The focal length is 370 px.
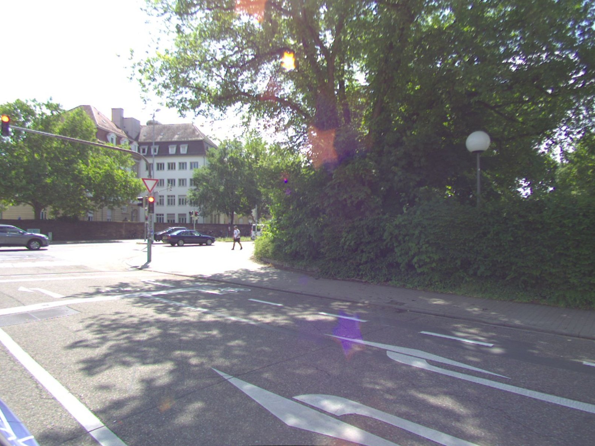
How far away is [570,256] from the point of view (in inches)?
299

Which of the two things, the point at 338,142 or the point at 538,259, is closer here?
the point at 538,259

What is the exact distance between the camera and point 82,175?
39.9 m

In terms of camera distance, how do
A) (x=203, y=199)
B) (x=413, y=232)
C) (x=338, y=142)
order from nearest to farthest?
(x=413, y=232)
(x=338, y=142)
(x=203, y=199)

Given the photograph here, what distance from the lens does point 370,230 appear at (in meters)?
10.6

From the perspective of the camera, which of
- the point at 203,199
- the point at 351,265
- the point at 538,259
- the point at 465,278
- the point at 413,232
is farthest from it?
the point at 203,199

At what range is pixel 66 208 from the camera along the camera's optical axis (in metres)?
46.1

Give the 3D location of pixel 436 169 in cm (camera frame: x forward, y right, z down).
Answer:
(1121, 417, -155)

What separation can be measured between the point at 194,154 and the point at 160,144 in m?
8.00

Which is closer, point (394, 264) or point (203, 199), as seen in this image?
point (394, 264)

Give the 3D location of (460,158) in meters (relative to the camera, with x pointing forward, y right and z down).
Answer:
(10.98, 4.80, -1.85)

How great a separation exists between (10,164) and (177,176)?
33.1 metres

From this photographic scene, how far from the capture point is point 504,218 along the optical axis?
8320mm

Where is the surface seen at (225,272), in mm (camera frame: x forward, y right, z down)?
(12969, -2505, 1706)

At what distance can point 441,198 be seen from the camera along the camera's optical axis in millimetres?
9502

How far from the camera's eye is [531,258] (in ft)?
26.0

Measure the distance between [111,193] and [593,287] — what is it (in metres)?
44.8

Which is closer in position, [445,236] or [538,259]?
[538,259]

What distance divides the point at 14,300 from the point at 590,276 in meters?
11.6

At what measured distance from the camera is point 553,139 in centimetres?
1385

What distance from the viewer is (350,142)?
461 inches

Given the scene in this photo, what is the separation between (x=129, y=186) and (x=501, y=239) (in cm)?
4503

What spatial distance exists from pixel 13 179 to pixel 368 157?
39.4 m
